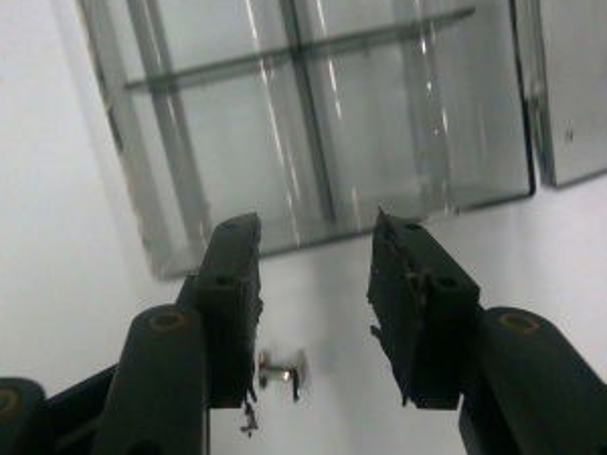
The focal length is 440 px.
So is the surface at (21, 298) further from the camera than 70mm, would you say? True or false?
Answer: True.
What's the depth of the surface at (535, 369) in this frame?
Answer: 62mm.
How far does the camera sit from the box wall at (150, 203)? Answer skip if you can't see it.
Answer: 171mm.
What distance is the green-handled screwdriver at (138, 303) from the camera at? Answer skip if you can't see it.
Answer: skip
